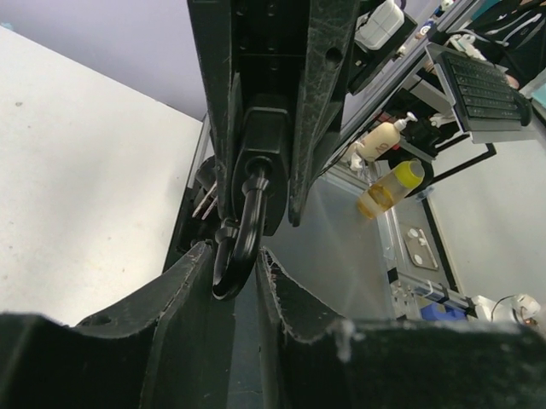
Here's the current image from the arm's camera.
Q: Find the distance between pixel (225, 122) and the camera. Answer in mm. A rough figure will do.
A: 179 mm
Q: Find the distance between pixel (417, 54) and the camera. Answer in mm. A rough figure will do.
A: 711 mm
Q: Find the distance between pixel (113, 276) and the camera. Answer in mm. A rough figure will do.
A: 523 mm
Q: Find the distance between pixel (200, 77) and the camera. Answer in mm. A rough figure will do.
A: 815 mm
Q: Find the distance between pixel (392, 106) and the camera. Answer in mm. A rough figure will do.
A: 1156 mm
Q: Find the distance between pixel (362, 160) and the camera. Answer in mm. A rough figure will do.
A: 1192 mm
